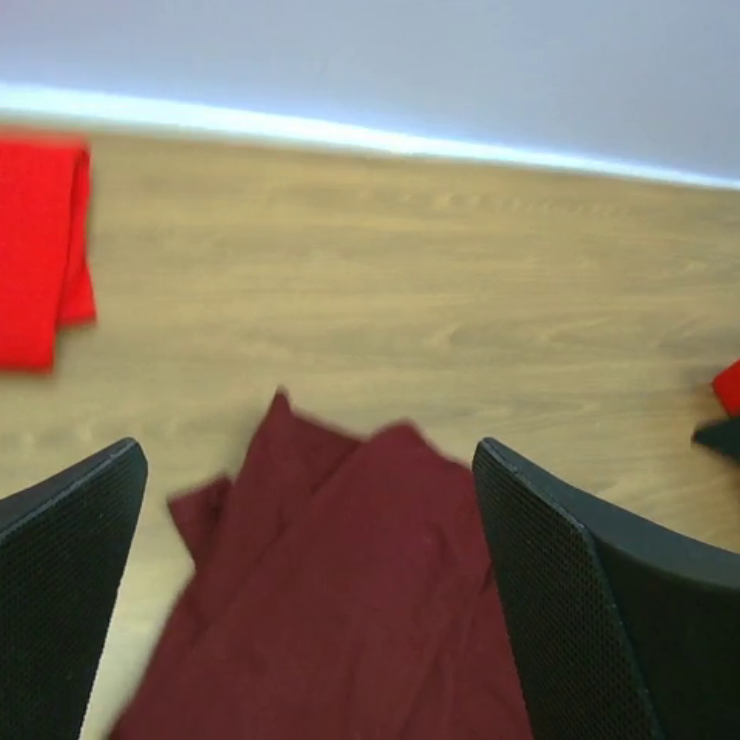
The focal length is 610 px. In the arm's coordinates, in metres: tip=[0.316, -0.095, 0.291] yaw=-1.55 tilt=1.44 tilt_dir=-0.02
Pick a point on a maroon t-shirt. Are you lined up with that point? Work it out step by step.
Maroon t-shirt: pixel (335, 594)
Spot straight below the gripper: (205, 635)
Gap right in the picture: about 0.083 m
Gap up in the picture: about 0.029 m
Picture right, in the arm's axes = (cos(yaw), sin(yaw)) = (cos(-1.55), sin(-1.55)) = (0.021, -1.000)
Picture up, in the arm's axes = (-sin(yaw), cos(yaw)) = (1.000, 0.021)
Move = gap right * picture right + gap up * picture up = 0.083 * (0.021, -1.000) + 0.029 * (1.000, 0.021) = (0.031, -0.082) m
Goal = tip + move = (0.316, -0.095) + (0.031, -0.082) = (0.347, -0.177) m
Length of the move = sqrt(0.031^2 + (-0.082)^2) = 0.088 m
Lined up (within 0.02 m)? 0.088 >= 0.02, so no
